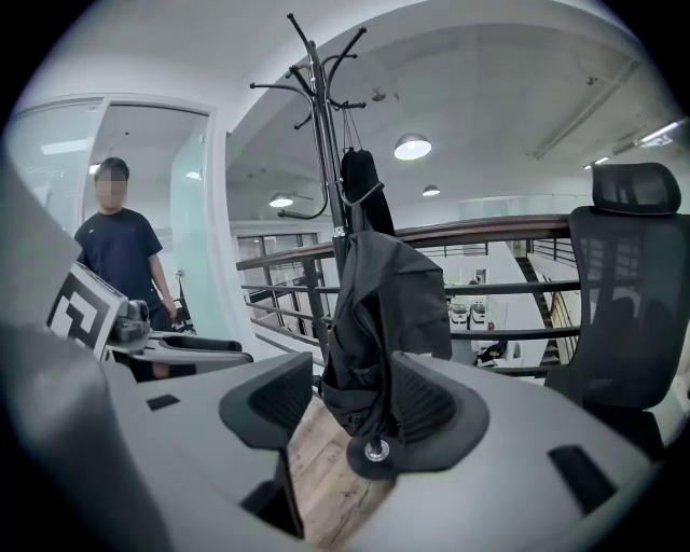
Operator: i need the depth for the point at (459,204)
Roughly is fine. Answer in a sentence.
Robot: The camera depth at the point at (459,204) is 4.3m.
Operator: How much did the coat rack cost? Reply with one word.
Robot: Unknown
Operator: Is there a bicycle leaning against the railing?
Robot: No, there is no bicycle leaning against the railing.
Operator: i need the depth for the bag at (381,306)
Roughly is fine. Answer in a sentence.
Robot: The photo places the bag at (381,306) at a depth of 0.2m.
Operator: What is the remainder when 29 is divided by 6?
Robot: The remainder is 5.
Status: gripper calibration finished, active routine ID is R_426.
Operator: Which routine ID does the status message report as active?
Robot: The ID is R_426.
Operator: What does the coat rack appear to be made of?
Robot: The coat rack appears to be made of metal.
